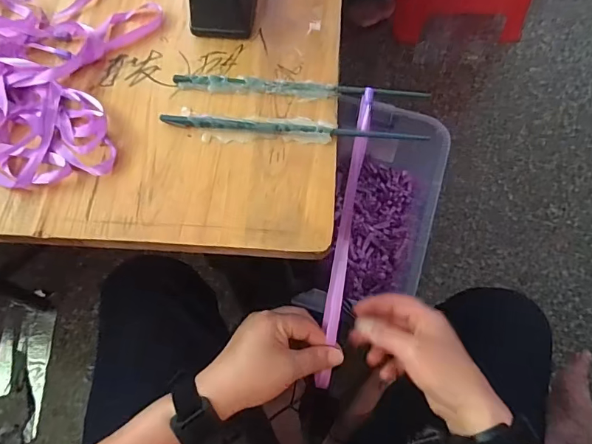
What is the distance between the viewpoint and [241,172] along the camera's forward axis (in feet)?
1.25

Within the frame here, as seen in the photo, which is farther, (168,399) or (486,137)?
(486,137)

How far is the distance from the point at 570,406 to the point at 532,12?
4.244ft

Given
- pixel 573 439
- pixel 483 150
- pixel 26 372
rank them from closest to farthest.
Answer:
1. pixel 573 439
2. pixel 26 372
3. pixel 483 150

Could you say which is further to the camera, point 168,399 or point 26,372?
point 26,372

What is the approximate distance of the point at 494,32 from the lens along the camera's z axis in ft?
4.68

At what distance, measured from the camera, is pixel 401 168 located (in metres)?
1.09

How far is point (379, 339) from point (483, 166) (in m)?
0.97

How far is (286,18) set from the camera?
462 millimetres

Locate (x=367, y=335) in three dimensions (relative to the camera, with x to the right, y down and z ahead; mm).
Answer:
(69, 109, 426)

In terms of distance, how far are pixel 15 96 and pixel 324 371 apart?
1.276ft

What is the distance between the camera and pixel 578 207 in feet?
3.88

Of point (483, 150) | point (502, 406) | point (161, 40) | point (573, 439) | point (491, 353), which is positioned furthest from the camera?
point (483, 150)

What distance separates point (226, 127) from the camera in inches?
15.64

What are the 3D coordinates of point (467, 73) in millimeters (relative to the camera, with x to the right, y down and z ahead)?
(536, -464, 1383)

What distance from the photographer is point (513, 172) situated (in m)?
1.23

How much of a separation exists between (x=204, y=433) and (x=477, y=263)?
0.90 meters

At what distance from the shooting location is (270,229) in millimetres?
358

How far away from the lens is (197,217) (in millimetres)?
362

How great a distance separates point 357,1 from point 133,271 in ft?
3.80

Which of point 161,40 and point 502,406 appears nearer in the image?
point 502,406

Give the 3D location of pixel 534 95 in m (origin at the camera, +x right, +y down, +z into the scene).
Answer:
(0.728, -0.387, 1.355)

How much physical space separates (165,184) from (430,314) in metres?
0.27
